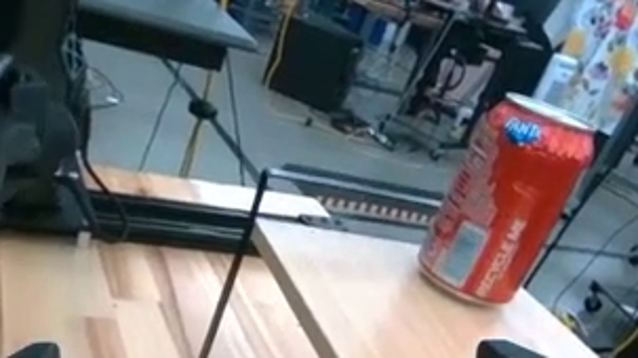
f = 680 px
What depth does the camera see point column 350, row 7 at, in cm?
505 cm, roughly.
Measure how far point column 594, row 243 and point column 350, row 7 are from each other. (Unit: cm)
~229 cm
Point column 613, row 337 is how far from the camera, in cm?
Estimated at 285 cm.
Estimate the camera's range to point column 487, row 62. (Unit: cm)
Looks like 473 cm.
